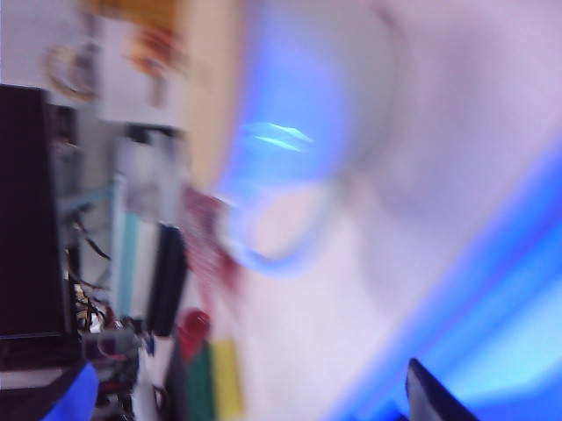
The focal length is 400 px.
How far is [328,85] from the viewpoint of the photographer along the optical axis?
0.15 meters

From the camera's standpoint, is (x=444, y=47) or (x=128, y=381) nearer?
(x=444, y=47)

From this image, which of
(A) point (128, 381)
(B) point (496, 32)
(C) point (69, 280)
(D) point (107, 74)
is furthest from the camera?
(A) point (128, 381)

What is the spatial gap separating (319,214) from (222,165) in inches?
4.22

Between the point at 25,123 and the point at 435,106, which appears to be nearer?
the point at 435,106

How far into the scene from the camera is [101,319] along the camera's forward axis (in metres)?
1.19

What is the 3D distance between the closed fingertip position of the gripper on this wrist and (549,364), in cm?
9.1

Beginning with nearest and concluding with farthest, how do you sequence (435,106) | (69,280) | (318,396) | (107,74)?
1. (435,106)
2. (318,396)
3. (107,74)
4. (69,280)

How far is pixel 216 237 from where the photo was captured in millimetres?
369

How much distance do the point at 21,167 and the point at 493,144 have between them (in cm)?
59.0

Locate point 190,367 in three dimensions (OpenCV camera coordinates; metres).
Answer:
(-0.102, 0.170, 0.429)

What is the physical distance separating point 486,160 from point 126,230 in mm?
545

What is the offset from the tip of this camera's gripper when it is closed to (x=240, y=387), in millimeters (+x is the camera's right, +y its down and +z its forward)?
(-34, 128, 277)

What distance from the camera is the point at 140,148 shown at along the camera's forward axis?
67.0 centimetres

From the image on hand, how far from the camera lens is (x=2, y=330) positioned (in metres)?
0.72

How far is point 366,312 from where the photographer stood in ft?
0.65

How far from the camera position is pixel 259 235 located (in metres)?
0.34

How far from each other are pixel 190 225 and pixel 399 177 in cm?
27.4

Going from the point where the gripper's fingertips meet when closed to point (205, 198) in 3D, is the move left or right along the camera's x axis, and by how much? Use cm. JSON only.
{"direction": "left", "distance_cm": 6.9}

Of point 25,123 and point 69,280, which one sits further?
point 69,280

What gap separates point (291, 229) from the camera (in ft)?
0.91

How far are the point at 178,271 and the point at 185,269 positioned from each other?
12 millimetres

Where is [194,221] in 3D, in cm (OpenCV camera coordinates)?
(-9.0, 1.2, 39.4)

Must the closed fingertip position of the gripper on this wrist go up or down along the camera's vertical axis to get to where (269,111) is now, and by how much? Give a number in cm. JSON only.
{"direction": "up", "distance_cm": 7.1}

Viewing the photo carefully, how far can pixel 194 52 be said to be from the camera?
17.4cm

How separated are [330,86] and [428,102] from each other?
42 millimetres

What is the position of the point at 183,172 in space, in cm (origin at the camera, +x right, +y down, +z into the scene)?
(-16.1, -5.8, 63.0)
